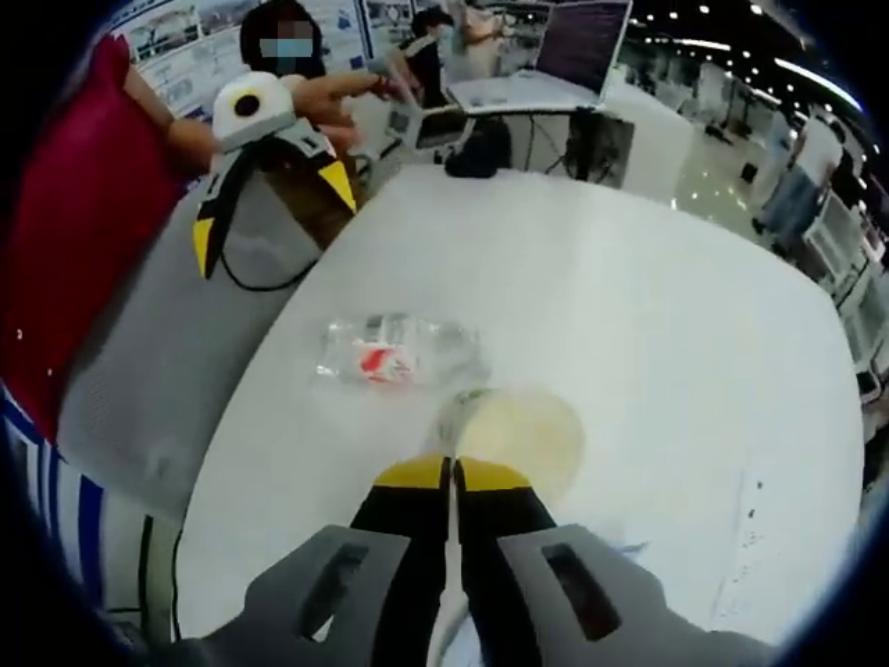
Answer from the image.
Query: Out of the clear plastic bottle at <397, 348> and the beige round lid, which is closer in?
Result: The beige round lid
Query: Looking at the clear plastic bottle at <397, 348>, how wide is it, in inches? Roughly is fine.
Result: 2 inches
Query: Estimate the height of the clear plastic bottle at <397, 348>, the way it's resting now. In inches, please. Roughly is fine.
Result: 2 inches
